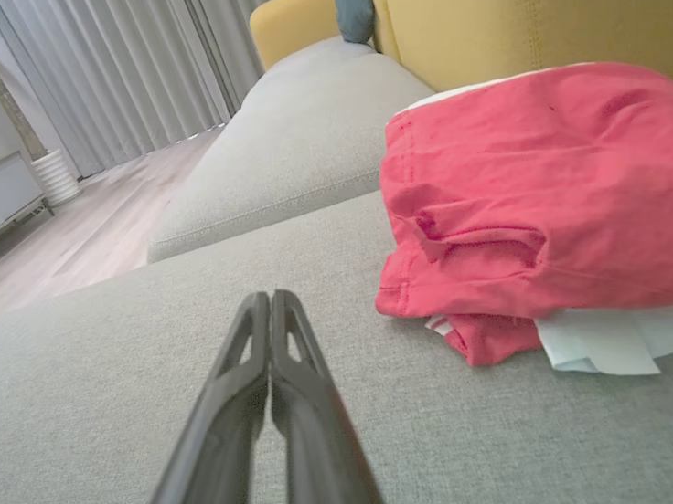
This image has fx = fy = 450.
### Quick one: the surface at 21,203 nearer the lens than the surface at 419,327?
no

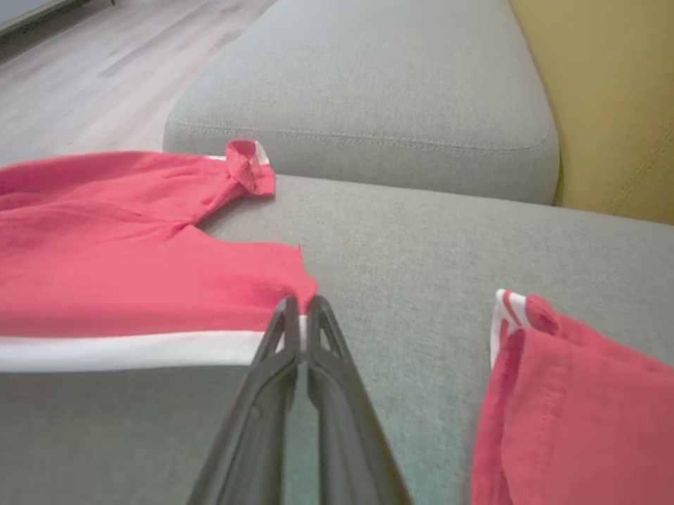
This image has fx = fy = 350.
### Quick one: the surface at 595,290 nearer the lens than the surface at 359,24?
yes

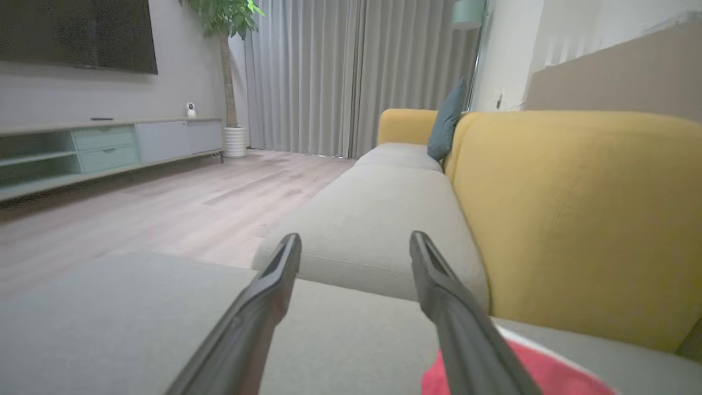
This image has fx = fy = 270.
### Quick one: the surface at 585,123 nearer the lens than the garment at 560,378?
no

